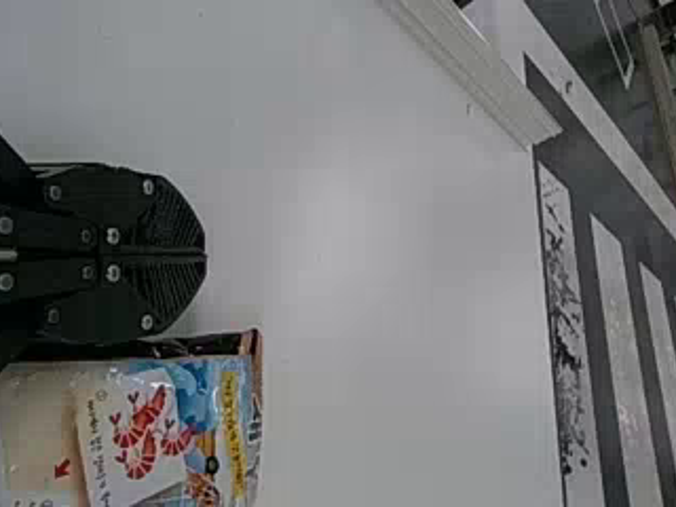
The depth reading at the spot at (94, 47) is 21.8 cm.
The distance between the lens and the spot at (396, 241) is 33.6 cm.
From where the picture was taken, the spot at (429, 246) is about 36.4 cm away.
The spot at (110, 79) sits 22.0 cm from the camera.
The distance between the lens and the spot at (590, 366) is 242.1 cm.
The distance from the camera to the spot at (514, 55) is 61.5 cm.
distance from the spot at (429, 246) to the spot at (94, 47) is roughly 25.6 cm
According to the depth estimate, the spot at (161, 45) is 24.3 cm from the camera.
